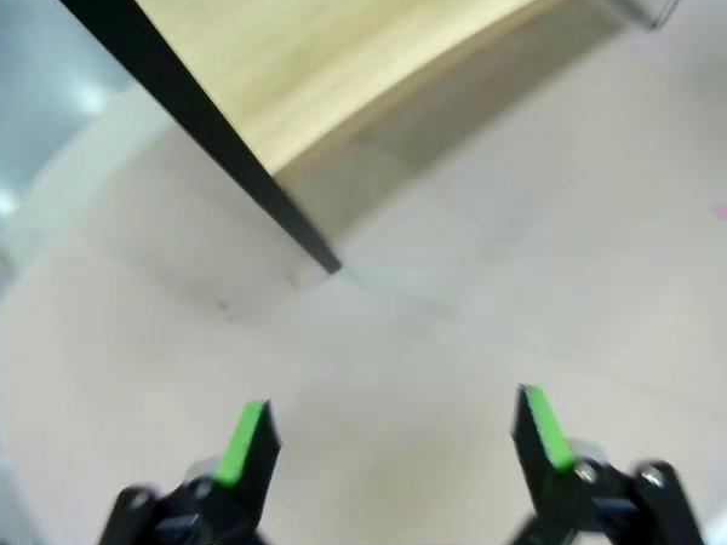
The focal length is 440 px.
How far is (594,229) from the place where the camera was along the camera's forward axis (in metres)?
0.314

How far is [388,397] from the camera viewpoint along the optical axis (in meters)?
0.307

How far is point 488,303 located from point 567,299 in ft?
0.205

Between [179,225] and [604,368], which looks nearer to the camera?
[604,368]

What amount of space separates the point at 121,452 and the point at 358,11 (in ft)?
1.210

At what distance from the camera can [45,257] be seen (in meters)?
0.358

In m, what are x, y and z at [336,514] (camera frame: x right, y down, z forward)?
(-0.020, 0.181, 0.294)

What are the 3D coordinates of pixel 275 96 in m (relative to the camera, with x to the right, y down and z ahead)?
(-0.037, -0.075, 0.175)

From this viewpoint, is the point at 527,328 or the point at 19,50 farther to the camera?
the point at 19,50

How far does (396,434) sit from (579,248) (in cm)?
19.7

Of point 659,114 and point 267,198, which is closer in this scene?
point 267,198

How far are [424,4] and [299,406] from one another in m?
0.272

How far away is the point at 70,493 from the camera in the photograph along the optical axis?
0.310 meters

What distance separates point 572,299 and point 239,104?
0.266 m

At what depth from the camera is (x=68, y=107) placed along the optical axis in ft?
3.596

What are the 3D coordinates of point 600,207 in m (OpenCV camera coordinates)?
(0.191, -0.052, 0.316)

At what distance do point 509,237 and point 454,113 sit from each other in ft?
0.373

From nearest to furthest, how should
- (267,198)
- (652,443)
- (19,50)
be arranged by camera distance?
(267,198), (652,443), (19,50)

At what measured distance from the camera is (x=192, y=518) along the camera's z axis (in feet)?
0.276

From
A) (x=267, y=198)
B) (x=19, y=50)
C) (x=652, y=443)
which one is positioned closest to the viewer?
(x=267, y=198)

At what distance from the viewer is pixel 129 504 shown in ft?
0.268

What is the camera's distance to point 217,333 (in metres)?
0.327

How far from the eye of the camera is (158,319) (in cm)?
33.3
